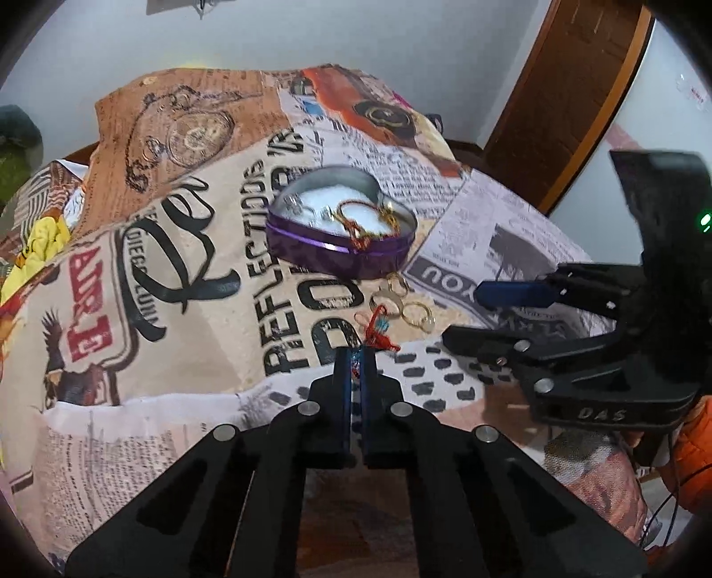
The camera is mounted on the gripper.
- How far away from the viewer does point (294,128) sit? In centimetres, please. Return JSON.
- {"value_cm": 31.6}
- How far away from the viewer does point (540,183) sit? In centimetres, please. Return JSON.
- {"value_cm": 149.7}
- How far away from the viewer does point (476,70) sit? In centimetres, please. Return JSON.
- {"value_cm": 128.9}
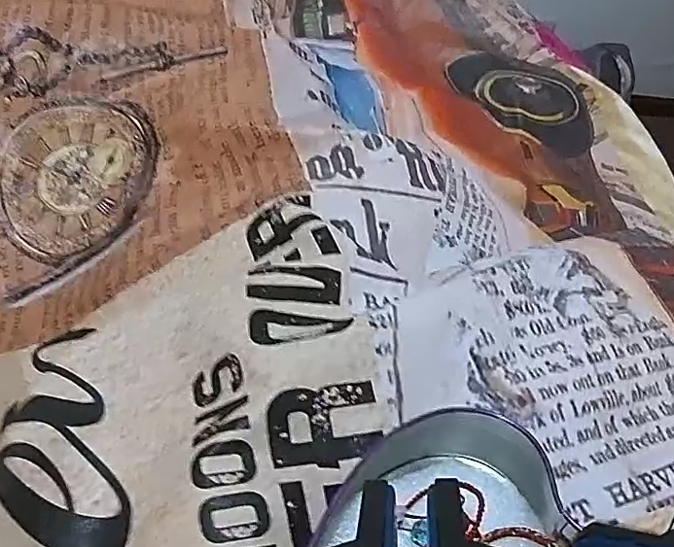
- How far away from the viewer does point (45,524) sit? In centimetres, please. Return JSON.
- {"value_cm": 18.1}
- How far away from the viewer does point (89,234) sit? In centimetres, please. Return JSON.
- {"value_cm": 38.2}
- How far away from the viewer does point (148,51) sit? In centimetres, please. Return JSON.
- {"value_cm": 44.8}
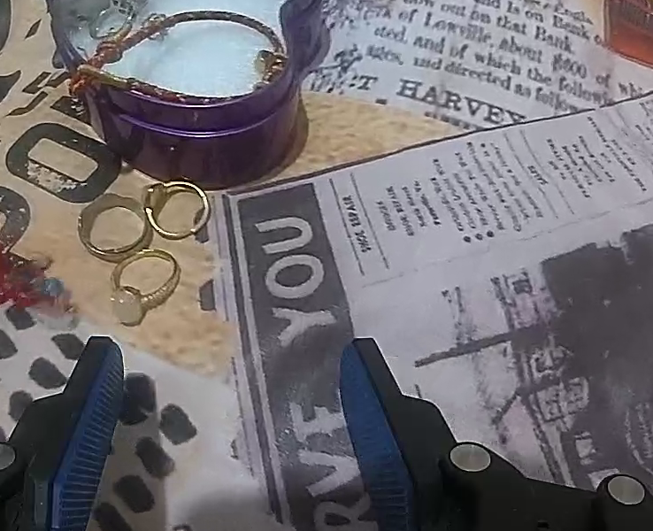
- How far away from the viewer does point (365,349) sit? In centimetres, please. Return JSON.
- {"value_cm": 11.4}
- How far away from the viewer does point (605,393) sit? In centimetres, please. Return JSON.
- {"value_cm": 13.4}
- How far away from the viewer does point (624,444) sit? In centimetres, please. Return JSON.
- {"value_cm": 12.7}
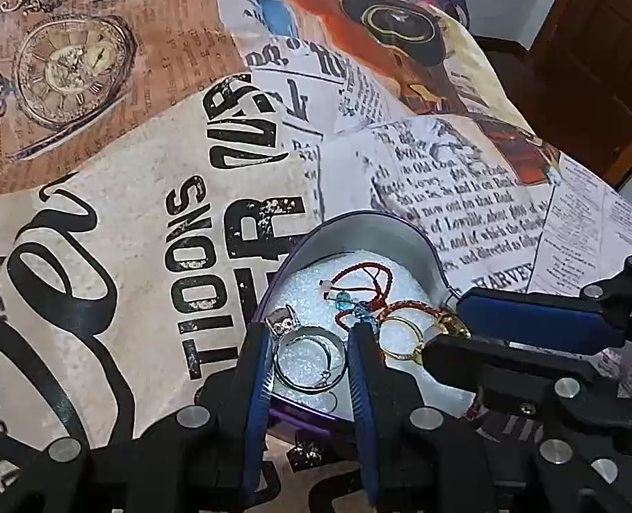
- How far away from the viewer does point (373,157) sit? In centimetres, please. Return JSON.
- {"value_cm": 23.6}
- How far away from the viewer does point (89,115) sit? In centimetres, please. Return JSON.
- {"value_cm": 32.1}
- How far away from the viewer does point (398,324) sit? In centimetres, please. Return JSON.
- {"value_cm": 16.5}
